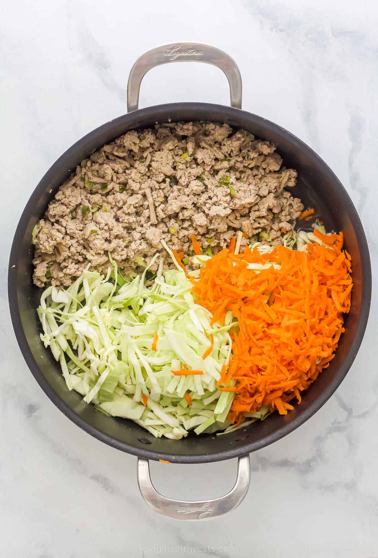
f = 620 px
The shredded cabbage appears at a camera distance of 0.54 m.
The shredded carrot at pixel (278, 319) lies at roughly 0.52 m from the camera.
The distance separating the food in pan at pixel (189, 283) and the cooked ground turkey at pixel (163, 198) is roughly 0.08 m.
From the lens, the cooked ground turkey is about 0.55 m away.
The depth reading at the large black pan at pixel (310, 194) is 0.56 m.
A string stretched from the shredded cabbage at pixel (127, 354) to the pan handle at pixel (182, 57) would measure 0.26 m.
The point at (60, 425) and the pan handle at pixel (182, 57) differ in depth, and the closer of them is the pan handle at pixel (182, 57).
